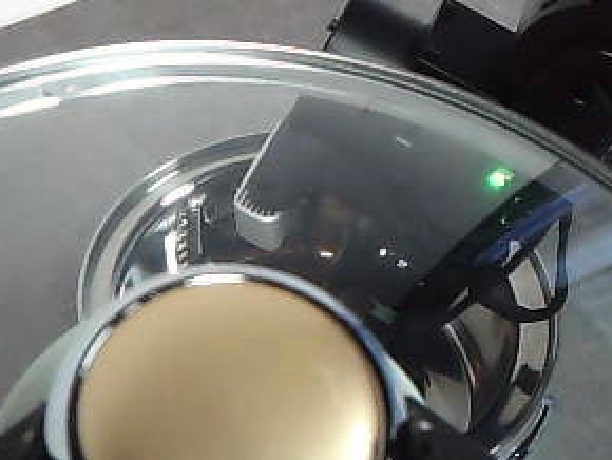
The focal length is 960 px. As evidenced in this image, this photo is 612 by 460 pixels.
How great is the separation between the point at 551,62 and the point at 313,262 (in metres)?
0.14

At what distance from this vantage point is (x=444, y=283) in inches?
11.09

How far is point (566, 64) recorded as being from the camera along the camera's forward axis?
1.173 feet

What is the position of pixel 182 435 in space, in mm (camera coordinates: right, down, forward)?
(-14, 23, 105)

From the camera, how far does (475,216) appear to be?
0.26 meters

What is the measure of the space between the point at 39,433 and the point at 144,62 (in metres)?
0.12

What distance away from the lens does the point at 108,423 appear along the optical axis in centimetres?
10.5

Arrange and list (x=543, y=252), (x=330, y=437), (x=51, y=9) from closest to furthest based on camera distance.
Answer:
(x=330, y=437), (x=543, y=252), (x=51, y=9)

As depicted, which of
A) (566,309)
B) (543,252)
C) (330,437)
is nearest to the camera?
(330,437)

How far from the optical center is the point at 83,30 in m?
0.84

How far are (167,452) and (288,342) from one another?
0.02 metres

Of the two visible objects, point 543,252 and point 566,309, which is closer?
point 543,252

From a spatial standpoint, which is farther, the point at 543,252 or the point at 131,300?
the point at 543,252

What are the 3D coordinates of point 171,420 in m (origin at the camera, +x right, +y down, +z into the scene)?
(-0.015, 0.021, 0.106)

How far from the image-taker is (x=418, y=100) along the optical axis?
23.5 cm

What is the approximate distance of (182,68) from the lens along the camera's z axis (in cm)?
22.5

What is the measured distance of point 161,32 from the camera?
84.5 centimetres

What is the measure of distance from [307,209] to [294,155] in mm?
21

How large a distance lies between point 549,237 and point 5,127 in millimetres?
155

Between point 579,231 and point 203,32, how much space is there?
664mm

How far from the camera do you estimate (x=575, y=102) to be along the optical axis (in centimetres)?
36.5

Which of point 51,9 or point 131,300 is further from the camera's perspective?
point 51,9

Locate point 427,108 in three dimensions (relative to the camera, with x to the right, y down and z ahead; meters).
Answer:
(0.029, -0.030, 0.237)
